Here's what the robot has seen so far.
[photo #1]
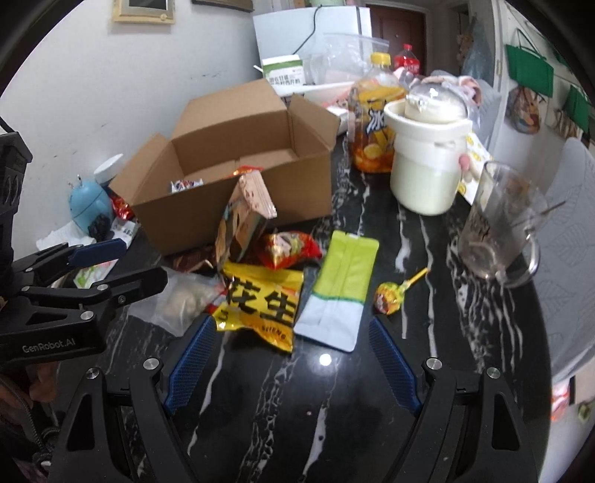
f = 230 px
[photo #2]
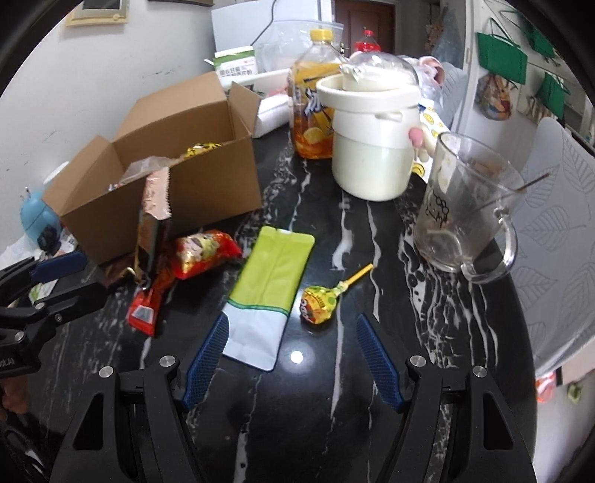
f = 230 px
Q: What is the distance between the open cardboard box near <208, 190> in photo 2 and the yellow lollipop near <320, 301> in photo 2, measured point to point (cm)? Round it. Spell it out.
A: fifteen centimetres
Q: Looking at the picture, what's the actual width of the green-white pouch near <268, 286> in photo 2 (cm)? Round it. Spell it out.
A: five centimetres
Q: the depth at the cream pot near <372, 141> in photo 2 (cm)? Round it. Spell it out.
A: nineteen centimetres
